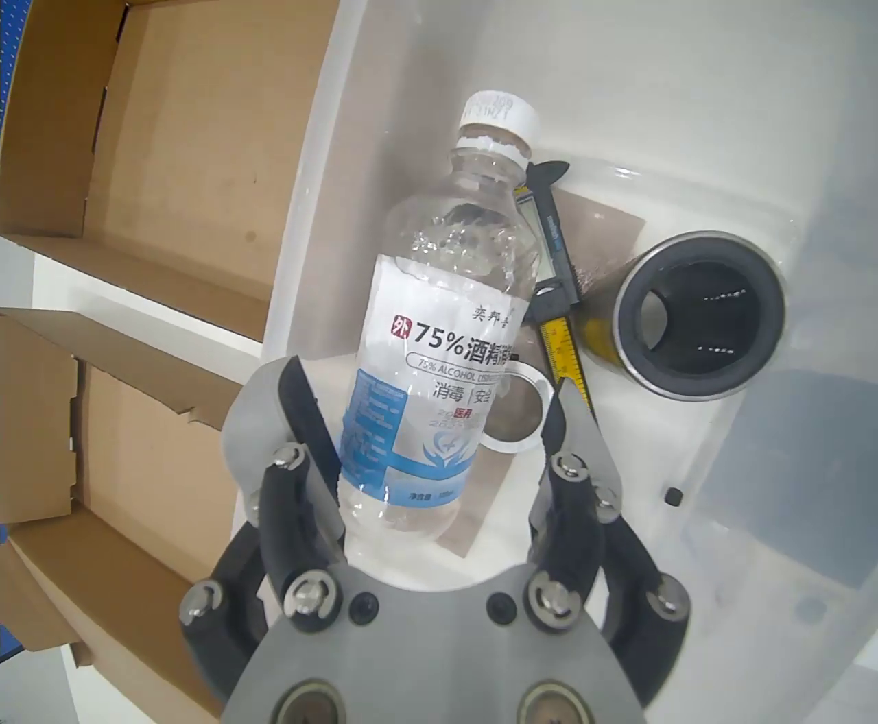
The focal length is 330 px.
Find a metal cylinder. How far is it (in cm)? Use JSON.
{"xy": [690, 317], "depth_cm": 13.4}
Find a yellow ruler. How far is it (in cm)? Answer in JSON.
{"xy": [556, 332], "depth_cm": 16.3}
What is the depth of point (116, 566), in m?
0.28
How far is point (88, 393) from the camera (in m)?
0.29
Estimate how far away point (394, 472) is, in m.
0.12
